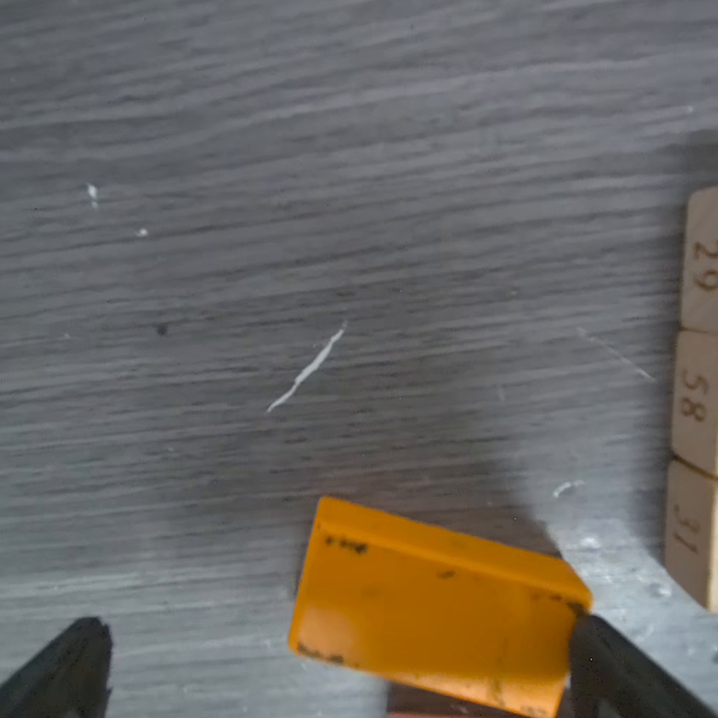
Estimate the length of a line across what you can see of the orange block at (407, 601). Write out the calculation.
True size ≈ 5.2 cm
Endpoints: (303, 573), (567, 644)
Size in the image = √((567 - 303)² + (644 - 573)²) = 273 px
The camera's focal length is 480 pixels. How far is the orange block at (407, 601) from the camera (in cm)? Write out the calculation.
Depth = focal length × true size / size in the image = 480 × 5.2 / 273 = 9.1 cm
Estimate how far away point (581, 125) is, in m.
0.09
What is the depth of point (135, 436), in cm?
10.8
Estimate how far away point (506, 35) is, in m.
0.09
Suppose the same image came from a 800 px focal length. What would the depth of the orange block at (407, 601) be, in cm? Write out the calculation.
Depth = focal length × true size / size in the image = 800 × 5.2 / 273 = 15.2 cm
